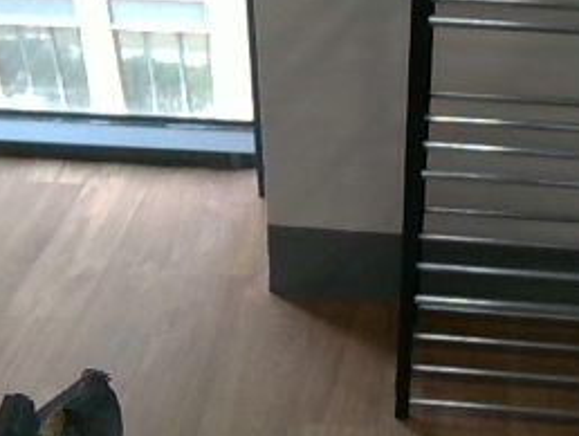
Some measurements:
Compute the depth of point <176, 10> in camera coordinates. Report lengths in m. Roughly is fine.
Answer:
1.5 m
Along the viewing direction, how far away is point <57, 41> in m? Roughly is fine.
Answer:
1.6 m
Camera distance of point <68, 234> in m? Roughly is fine.
Answer:
1.3 m
